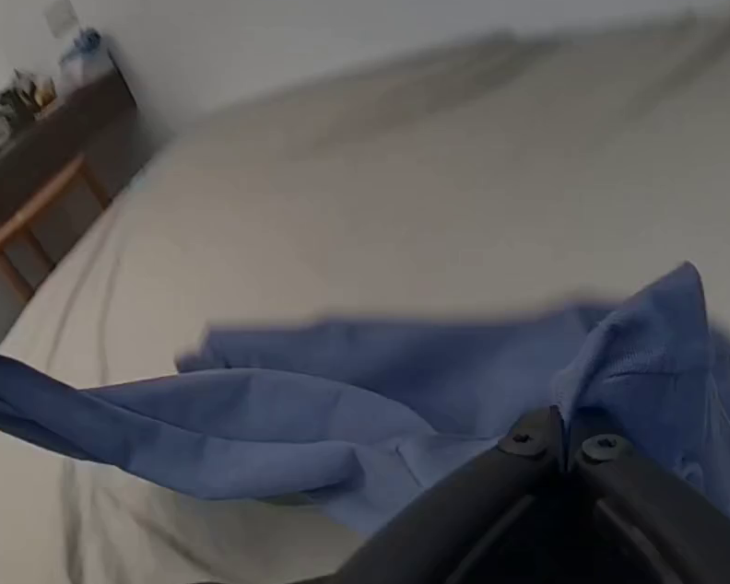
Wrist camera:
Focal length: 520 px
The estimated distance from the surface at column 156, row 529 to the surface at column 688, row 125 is 75.4 centimetres.
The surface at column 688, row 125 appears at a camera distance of 53.8 centimetres.
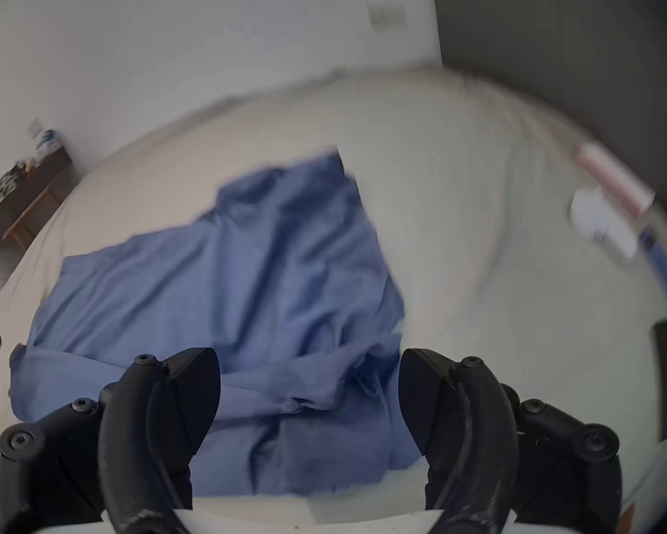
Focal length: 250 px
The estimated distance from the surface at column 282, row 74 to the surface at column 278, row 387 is 123.7 centimetres.
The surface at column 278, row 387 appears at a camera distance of 20.3 centimetres.
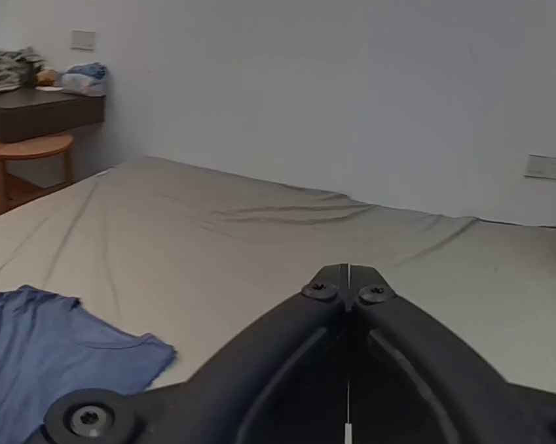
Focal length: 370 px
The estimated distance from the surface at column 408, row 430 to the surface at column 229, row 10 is 156.5 centimetres.
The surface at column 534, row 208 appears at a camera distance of 131.3 centimetres.
